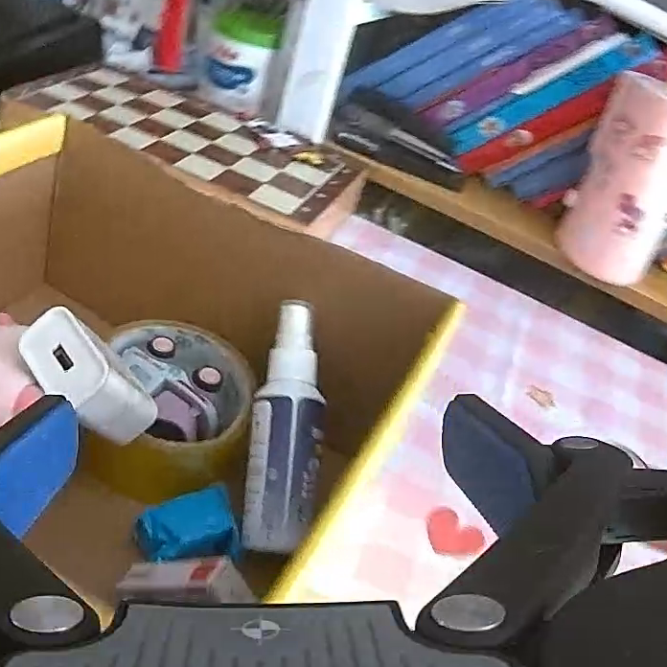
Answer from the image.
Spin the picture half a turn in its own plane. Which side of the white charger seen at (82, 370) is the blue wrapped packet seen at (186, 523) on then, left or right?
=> left
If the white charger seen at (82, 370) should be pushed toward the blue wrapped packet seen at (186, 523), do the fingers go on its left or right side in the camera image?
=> left
